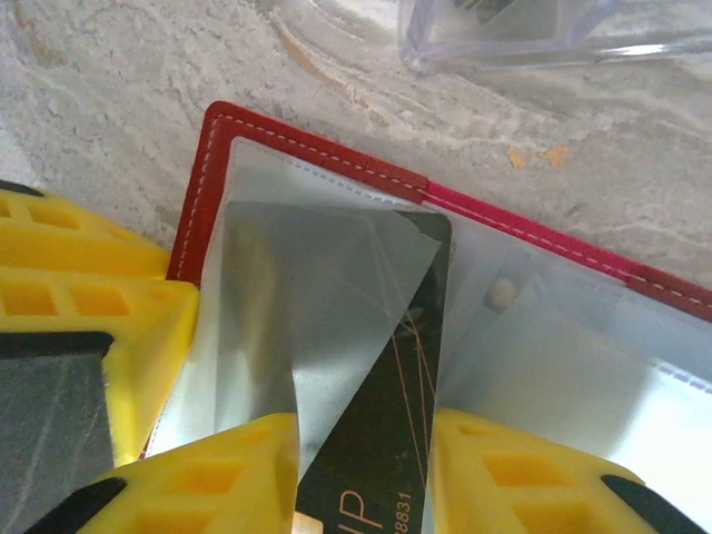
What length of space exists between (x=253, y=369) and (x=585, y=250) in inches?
3.25

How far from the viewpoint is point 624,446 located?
8.5cm

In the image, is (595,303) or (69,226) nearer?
(595,303)

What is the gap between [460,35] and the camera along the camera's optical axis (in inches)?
3.65

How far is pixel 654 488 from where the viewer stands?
8.4 centimetres

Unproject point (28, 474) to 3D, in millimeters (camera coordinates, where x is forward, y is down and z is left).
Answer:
(74, 36, 57)

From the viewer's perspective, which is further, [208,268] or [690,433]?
[208,268]

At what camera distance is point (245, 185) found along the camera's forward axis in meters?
0.110

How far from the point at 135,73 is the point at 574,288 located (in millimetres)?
130

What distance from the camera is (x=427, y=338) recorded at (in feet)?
0.306

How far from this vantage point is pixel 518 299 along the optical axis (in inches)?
3.56

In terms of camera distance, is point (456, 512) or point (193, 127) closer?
point (456, 512)

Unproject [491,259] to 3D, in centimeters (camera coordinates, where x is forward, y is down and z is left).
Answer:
(9.2, -0.2, -2.8)

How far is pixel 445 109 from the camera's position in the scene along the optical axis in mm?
95

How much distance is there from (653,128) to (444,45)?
4.5 cm

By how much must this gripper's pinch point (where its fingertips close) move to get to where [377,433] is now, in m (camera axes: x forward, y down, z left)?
(0.003, 0.001, -0.003)

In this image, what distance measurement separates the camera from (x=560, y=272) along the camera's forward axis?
8.9 centimetres

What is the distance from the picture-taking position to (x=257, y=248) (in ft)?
0.362

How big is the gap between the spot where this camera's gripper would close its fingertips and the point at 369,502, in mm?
17

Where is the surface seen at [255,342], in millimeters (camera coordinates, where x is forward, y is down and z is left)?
(111, 19, 26)

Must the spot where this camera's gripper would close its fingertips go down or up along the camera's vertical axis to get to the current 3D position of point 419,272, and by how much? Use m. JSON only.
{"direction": "up", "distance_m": 0.034}

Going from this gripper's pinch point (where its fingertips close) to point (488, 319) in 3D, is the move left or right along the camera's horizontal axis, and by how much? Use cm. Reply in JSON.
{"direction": "right", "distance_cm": 2.7}

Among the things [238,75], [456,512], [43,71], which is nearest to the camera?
[456,512]

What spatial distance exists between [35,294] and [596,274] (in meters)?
0.107

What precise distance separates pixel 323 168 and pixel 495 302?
5.0 cm

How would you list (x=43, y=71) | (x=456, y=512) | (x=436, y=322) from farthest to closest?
(x=43, y=71) > (x=436, y=322) > (x=456, y=512)

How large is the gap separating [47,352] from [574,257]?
95mm
